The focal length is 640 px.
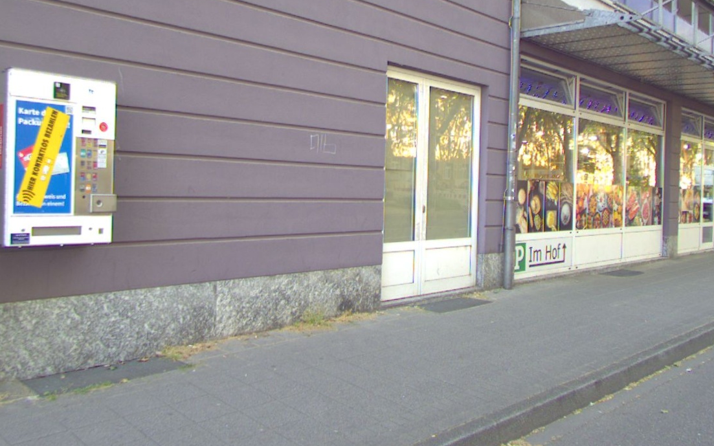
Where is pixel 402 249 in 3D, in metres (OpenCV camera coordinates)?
(0.49, 0.27, 7.03)

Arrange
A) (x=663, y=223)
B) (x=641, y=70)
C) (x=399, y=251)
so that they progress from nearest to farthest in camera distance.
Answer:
(x=399, y=251)
(x=641, y=70)
(x=663, y=223)

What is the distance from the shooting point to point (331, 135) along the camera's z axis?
596 centimetres

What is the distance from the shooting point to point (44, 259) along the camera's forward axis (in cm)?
407

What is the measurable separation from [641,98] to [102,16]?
36.3ft

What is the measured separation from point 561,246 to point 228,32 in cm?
647

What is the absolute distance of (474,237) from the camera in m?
8.05

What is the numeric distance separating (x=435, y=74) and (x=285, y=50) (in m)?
2.36

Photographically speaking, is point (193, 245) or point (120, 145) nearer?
point (120, 145)

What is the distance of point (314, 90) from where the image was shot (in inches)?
227

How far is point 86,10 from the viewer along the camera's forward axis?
4.15m

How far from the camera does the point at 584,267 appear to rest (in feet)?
33.5

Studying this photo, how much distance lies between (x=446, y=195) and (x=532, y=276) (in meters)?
2.04

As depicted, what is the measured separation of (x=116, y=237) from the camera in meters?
4.43

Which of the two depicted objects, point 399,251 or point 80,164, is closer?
point 80,164

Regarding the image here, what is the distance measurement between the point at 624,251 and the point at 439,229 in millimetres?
5439

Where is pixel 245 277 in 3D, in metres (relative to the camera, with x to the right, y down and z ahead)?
(-0.93, 0.44, 5.34)

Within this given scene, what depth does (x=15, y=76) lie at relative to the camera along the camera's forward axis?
3624 mm

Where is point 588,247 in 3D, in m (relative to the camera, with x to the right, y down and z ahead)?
(3.64, 0.36, 10.48)

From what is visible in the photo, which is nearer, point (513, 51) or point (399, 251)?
point (399, 251)

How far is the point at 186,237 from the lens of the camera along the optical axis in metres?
4.88

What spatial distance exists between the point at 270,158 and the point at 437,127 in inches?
105

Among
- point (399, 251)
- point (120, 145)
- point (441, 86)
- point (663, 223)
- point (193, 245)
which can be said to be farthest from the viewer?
point (663, 223)
